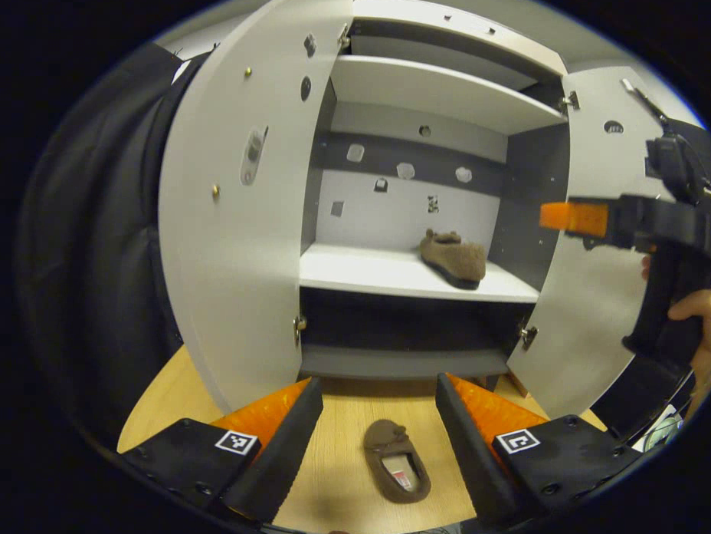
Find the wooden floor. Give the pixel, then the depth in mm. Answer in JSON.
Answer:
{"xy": [341, 420], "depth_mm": 430}

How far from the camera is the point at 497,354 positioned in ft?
1.740

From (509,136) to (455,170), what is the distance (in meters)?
0.248

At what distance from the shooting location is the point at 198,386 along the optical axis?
1.560ft

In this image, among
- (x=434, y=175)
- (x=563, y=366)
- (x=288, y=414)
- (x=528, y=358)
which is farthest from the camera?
(x=434, y=175)

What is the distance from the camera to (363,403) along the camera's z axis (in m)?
0.478

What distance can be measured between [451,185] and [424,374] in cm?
57.7

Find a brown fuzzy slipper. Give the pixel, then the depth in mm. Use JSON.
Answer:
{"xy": [454, 256], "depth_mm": 449}

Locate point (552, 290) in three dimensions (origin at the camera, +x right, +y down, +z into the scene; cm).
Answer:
(41.5, 5.6, 39.7)

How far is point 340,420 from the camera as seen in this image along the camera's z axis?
42.9 cm

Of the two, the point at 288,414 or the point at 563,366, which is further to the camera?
the point at 563,366

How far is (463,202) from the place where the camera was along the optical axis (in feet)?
2.155

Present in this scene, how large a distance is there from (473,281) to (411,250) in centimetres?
28.6

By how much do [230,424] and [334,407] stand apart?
0.467 metres

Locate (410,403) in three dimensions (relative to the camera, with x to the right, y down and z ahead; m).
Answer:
(0.121, 0.365, 0.483)

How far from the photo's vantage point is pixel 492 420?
0.257ft

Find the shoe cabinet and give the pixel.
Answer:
[417, 82]

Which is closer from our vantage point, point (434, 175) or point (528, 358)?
point (528, 358)

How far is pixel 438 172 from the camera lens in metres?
0.622

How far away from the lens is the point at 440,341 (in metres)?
0.587
